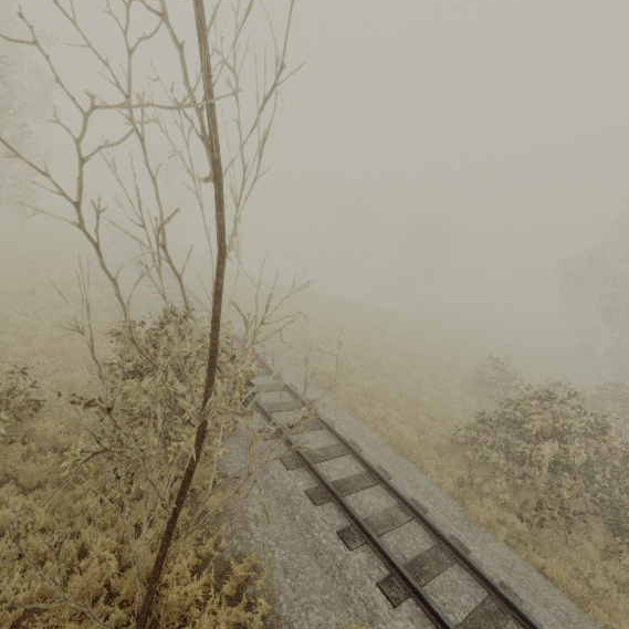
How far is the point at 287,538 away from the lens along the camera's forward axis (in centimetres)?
653

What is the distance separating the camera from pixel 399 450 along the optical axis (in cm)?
1035

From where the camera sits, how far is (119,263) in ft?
66.1

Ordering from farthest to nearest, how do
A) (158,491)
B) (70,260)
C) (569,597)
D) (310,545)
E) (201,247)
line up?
(201,247), (70,260), (569,597), (310,545), (158,491)

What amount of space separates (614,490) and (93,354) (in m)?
14.0

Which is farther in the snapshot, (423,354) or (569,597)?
(423,354)

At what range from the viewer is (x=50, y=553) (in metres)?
5.25

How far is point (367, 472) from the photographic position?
873 centimetres

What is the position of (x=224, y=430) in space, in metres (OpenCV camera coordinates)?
(-2.12, 2.73, 8.37)

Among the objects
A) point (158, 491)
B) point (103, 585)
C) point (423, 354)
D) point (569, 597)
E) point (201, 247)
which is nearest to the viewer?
point (158, 491)

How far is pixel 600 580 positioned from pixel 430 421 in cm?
572

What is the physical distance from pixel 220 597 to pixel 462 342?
26.3 metres

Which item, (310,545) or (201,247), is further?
(201,247)

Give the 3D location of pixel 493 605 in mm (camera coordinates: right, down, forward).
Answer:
(3070, 4989, 6387)

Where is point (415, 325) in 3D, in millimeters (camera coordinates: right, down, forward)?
(8443, 885, 30222)

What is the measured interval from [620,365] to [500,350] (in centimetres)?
782

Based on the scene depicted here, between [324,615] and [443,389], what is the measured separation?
46.6 ft

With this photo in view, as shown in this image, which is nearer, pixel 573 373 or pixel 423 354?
pixel 423 354

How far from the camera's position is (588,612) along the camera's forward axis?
734cm

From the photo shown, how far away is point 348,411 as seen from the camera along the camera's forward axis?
12.0 metres

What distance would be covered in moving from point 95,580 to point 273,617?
104 inches

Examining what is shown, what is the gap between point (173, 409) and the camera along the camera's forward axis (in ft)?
23.8
